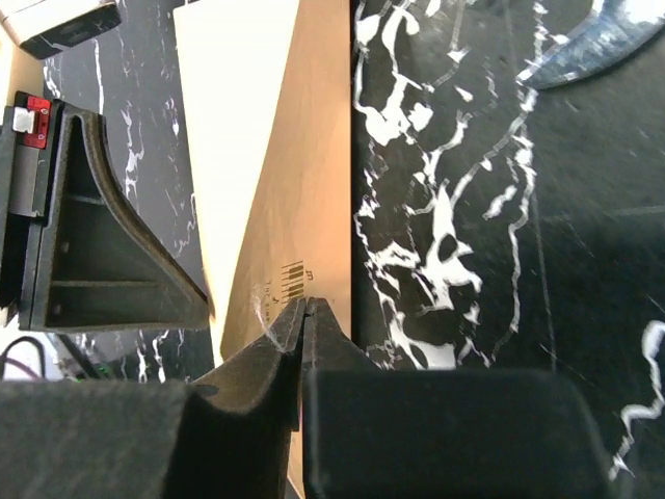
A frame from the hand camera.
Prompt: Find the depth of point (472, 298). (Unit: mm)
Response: 141 millimeters, roughly.

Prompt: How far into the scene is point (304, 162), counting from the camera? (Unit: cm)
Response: Roughly 15 centimeters from the viewpoint.

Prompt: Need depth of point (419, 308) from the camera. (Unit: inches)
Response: Roughly 6 inches from the viewpoint.

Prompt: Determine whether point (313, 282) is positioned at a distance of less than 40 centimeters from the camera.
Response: yes

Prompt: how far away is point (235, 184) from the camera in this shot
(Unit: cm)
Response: About 21 centimeters.

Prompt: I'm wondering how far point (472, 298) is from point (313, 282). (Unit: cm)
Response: Somewhere around 5 centimeters.

